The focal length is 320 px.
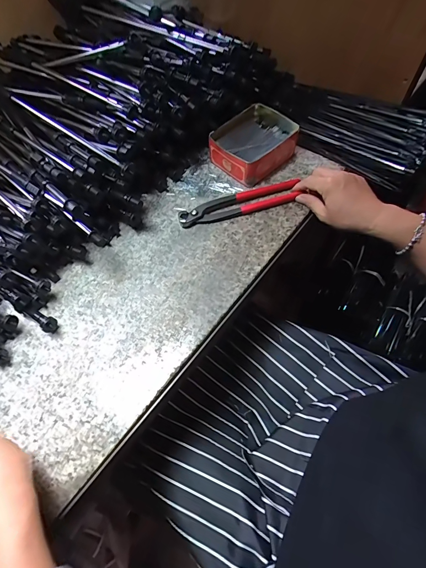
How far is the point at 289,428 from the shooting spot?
0.466 metres

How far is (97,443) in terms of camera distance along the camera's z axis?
34.8 cm

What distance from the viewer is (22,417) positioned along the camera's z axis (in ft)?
1.196

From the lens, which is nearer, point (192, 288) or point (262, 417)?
point (192, 288)

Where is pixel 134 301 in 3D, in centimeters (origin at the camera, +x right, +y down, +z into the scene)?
(-10.5, 2.3, 42.8)

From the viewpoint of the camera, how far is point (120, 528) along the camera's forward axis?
2.238 feet

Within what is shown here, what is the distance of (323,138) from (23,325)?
54.7cm

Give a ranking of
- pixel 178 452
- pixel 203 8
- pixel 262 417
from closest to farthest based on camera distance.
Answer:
pixel 178 452, pixel 262 417, pixel 203 8

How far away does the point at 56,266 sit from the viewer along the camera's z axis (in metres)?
0.461

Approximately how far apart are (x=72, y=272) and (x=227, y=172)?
0.286m

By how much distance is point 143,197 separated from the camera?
0.514 meters

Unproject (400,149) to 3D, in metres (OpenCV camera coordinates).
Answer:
(0.289, -0.207, 0.494)

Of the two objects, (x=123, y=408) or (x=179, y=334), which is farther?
(x=179, y=334)

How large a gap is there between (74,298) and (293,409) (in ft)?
1.192

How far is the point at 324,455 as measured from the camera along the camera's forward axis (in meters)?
0.383

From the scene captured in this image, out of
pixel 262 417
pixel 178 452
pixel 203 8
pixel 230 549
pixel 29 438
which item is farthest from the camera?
pixel 203 8

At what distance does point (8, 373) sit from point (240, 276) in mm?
314

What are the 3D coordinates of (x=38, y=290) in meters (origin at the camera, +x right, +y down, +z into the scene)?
(-0.226, 0.009, 0.417)

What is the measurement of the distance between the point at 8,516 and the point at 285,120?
584mm

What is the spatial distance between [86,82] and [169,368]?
44.8cm

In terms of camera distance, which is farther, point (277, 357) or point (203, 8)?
point (203, 8)

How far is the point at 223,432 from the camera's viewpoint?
50.6cm

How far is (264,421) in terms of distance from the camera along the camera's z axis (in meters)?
0.518
